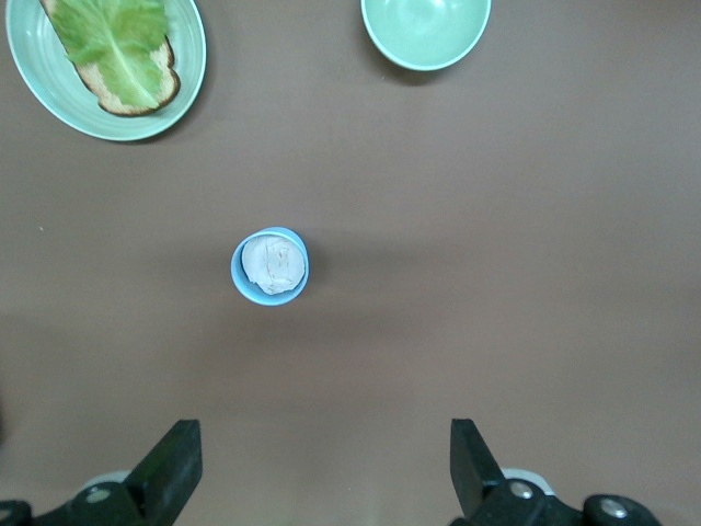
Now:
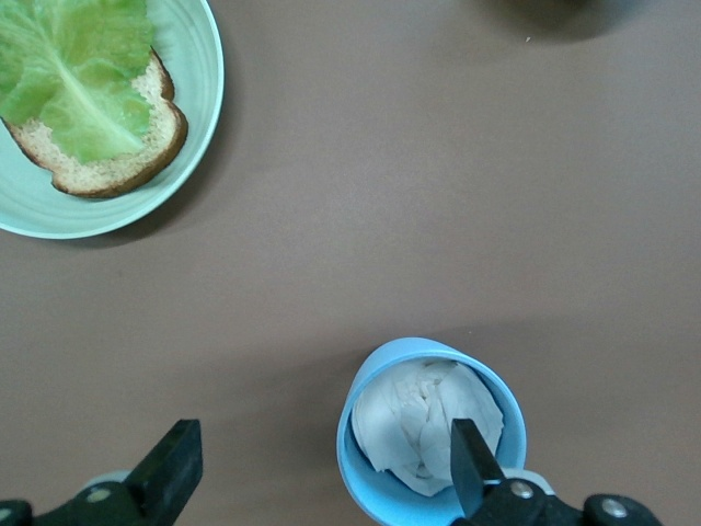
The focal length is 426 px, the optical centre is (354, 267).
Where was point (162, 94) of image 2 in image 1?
[168, 65]
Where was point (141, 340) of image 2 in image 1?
[140, 201]
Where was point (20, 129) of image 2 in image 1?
[81, 67]
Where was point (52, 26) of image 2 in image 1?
[108, 15]
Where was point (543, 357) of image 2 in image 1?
[354, 252]
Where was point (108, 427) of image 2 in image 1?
[117, 245]
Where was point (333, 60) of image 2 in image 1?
[271, 63]
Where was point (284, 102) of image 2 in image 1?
[238, 82]
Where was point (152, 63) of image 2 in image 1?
[163, 44]
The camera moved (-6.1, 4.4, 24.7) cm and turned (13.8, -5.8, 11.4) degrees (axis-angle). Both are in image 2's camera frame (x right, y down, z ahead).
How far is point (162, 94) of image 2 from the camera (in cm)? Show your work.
Same point in image 1: (168, 65)
Lens distortion: small
Without the rotation = (168, 65) rotated by (-13.8, 5.8, -11.4) degrees = (205, 216)
Disparity in y = 216 − 94 = 122 px
Pixels from centre = 216 − 267 = -51 px
Depth = (focal length × move down − pixels from centre × move ahead) / disparity = (426 × 4.4 − (-51) × 24.7) / 122 = (1874.4 − (-1259.7)) / 122 = 3134.1 / 122 = 25.7 cm
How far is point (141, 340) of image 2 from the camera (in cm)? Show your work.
Same point in image 1: (140, 201)
Lens distortion: small
Without the rotation = (140, 201) rotated by (-13.8, 5.8, -11.4) degrees = (192, 342)
Disparity in x = 192 − 141 = 51 px
Pixels from centre = 192 − 354 = -162 px
Depth = (focal length × move right − pixels from centre × move ahead) / disparity = (426 × (-6.1) − (-162) × 24.7) / 51 = (-2598.6 − (-4001.4)) / 51 = 1402.8 / 51 = 27.5 cm
